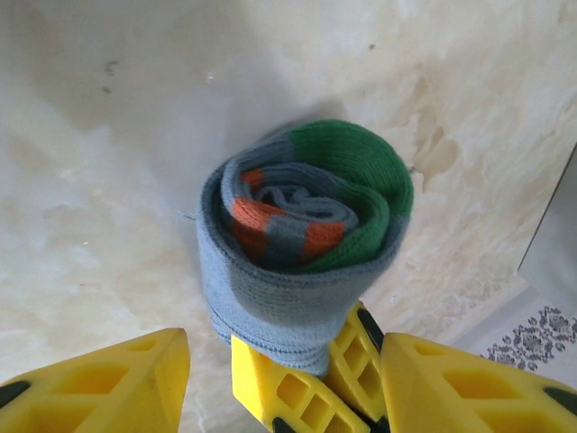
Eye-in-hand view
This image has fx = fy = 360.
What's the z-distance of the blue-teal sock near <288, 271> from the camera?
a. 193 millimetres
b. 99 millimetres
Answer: b. 99 millimetres
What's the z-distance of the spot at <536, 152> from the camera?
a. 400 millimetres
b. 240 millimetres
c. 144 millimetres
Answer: b. 240 millimetres
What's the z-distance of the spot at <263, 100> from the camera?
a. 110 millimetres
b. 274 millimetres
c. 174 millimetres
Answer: a. 110 millimetres
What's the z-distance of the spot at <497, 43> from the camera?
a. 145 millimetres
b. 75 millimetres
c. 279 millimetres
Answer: a. 145 millimetres
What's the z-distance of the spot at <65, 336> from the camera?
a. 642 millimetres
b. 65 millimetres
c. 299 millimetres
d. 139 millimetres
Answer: d. 139 millimetres
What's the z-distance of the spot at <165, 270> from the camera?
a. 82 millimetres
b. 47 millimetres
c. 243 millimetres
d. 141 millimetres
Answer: d. 141 millimetres
